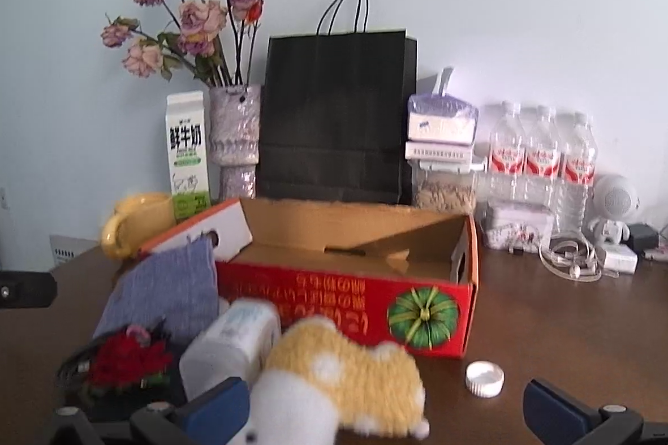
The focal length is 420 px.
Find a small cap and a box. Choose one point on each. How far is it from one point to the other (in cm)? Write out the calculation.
Small cap: pixel (482, 375), depth ≈ 32.5 cm
Box: pixel (369, 248), depth ≈ 56.8 cm
Gap in the image plane ≈ 15.7 cm
Depth gap = 56.8 - 32.5 = 24.3 cm
Total distance = √(gap in the image plane² + depth gap²) = √(15.7² + 24.3²) = 28.9 cm
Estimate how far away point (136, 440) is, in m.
0.073
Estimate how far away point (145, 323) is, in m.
0.333
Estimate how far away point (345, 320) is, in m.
0.357
